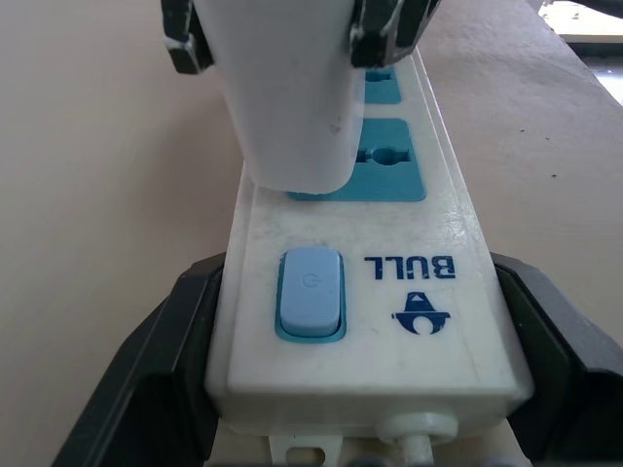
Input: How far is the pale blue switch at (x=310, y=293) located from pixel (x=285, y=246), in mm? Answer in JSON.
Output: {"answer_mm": 16}
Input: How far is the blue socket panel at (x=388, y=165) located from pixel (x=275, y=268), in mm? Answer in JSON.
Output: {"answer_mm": 43}
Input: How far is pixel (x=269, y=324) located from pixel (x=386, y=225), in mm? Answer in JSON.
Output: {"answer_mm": 36}
